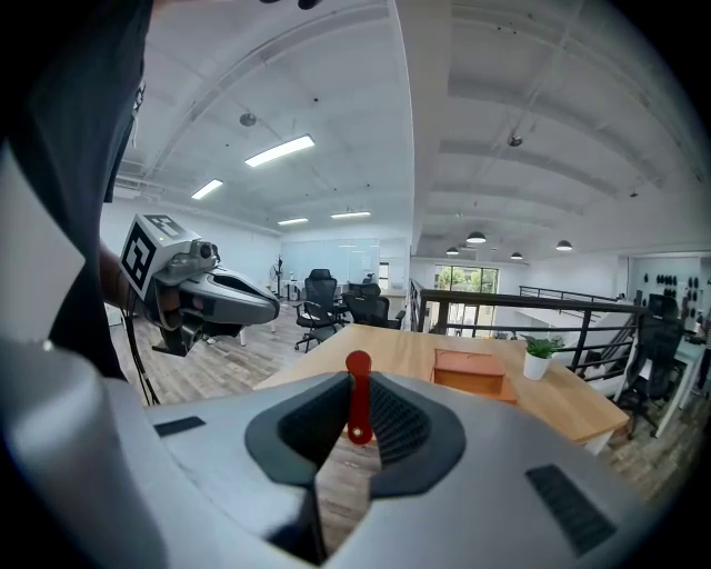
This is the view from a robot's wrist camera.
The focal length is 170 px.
pixel <242, 357> z-depth	193 cm
more distant of the orange box near <472, 370> / pixel <367, 195>	pixel <367, 195>
sensor-to-pixel <461, 327> distance	110 cm
farthest of pixel <473, 218> and pixel <230, 167>	pixel <473, 218>
shallower of pixel <291, 430> and pixel <377, 172>	pixel <291, 430>
